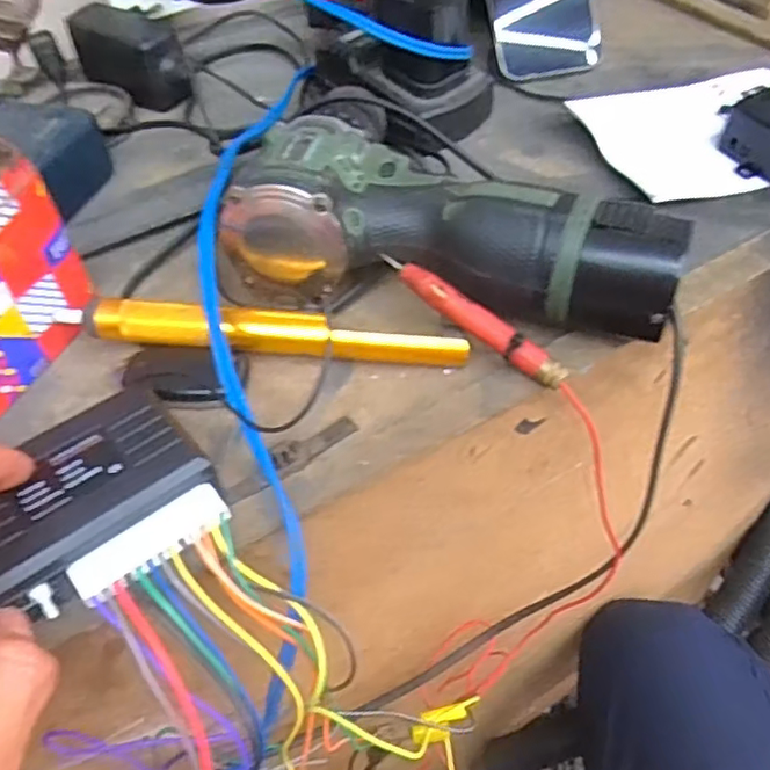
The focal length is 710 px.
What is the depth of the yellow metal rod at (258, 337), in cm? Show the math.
Endpoints: (92, 318), (471, 349)
Actual span ≈ 16.6 cm
Span in pixels = √((471 − 92)² + (349 − 318)²) = 380 px
Distance = focal length × actual span ÷ span in pixels = 710 × 16.6 ÷ 380 = 31.0 cm
